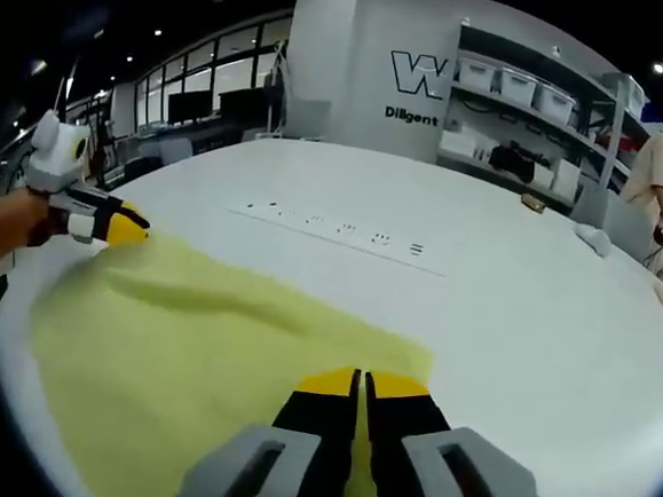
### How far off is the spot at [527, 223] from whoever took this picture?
around 388 mm

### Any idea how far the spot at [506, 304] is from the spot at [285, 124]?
around 2348 mm

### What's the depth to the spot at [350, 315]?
around 171 mm

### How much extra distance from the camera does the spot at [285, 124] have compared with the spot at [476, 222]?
around 1731 mm

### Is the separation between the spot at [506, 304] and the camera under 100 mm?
no

